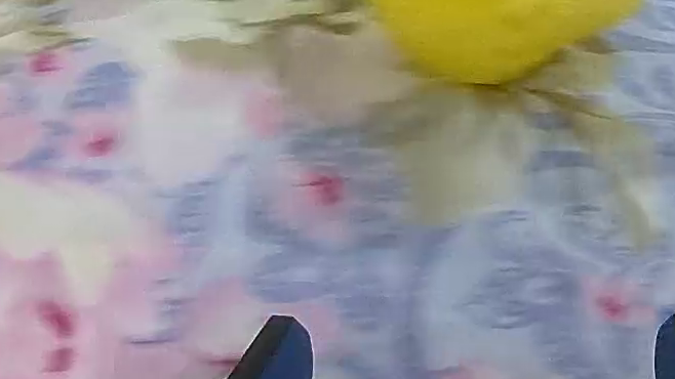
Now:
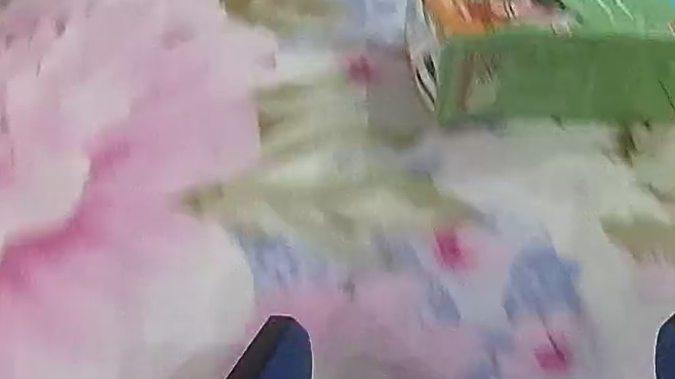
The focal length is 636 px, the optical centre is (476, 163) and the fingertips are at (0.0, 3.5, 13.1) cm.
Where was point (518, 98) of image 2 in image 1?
out of view
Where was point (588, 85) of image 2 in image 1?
out of view
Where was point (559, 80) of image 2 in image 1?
out of view
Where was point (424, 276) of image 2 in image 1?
[22, 83]
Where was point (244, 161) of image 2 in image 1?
out of view
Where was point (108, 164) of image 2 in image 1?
out of view
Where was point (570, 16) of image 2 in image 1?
out of view
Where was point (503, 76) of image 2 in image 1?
out of view
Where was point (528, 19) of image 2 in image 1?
out of view
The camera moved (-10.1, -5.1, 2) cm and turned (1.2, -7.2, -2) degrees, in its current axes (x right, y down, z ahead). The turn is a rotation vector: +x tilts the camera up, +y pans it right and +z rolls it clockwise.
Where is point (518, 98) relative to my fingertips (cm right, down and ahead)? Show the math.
Same point in image 1: out of view, so can't triangulate
Depth ≈ 17.7 cm
Right of the camera = (x - centre x) * depth / focal length = (518 - 476) * 17.7 / 636 = 1.2 cm
Down from the camera = (y - centre y) * depth / focal length = (98 - 163) * 17.7 / 636 = -1.8 cm
From the fingertips = (right, down, depth) - fingertips = (1.2, -1.8, 17.7) - (0.0, 3.5, 13.1) = (1.2, -5.3, 4.6) cm
Between the fingers? no
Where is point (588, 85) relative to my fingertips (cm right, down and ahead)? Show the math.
Same point in image 1: out of view, so can't triangulate
Depth ≈ 18.0 cm
Right of the camera = (x - centre x) * depth / focal length = (588 - 476) * 18.0 / 636 = 3.2 cm
Down from the camera = (y - centre y) * depth / focal length = (85 - 163) * 18.0 / 636 = -2.2 cm
From the fingertips = (right, down, depth) - fingertips = (3.2, -2.2, 18.0) - (0.0, 3.5, 13.1) = (3.2, -5.7, 4.9) cm
Between the fingers? no
